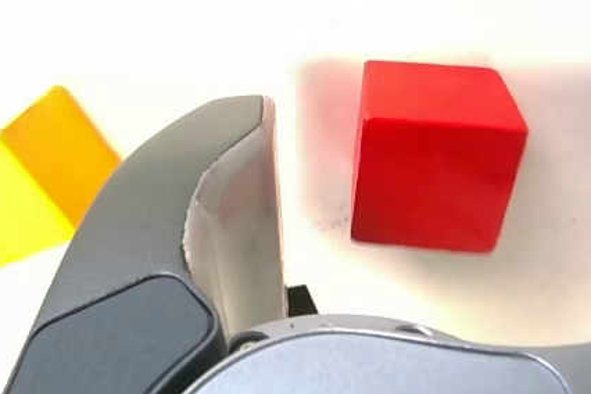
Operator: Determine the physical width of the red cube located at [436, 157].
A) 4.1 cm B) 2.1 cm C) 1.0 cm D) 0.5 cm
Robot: A)
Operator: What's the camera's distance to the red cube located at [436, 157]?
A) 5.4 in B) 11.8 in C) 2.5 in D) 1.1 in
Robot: A)
